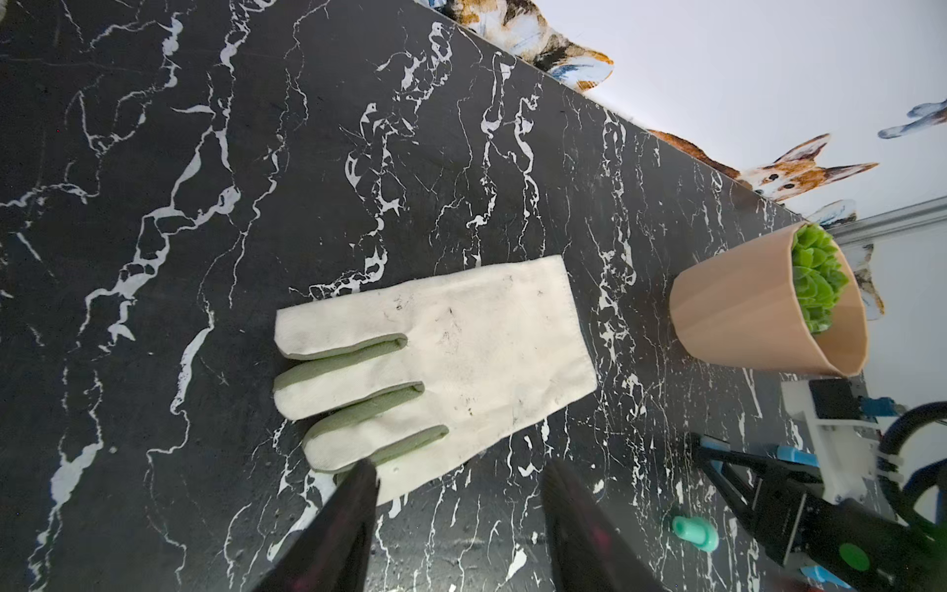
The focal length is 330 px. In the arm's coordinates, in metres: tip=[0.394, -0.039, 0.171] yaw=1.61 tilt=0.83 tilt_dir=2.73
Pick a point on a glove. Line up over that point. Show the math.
Glove: at (436, 359)
Going straight down, the gripper lands at: (370, 424)
Gap right in the picture ≈ 0.047 m
Gap up in the picture ≈ 0.041 m
Picture right, in the arm's axes = (cos(yaw), sin(yaw)) = (cos(1.61), sin(1.61)) = (-0.039, 0.999)
Picture up, in the arm's axes = (-sin(yaw), cos(yaw)) = (-0.999, -0.039)
Move = gap right × picture right + gap up × picture up = 0.047 × (-0.039, 0.999) + 0.041 × (-0.999, -0.039) = (-0.043, 0.045) m
New position = tip + move = (0.394, -0.039) + (-0.043, 0.045) = (0.351, 0.006) m
Length of the move = √((-0.043)² + 0.045²) = 0.062 m
Lined up already (within 0.02 m)? 0.062 ≥ 0.02, so no
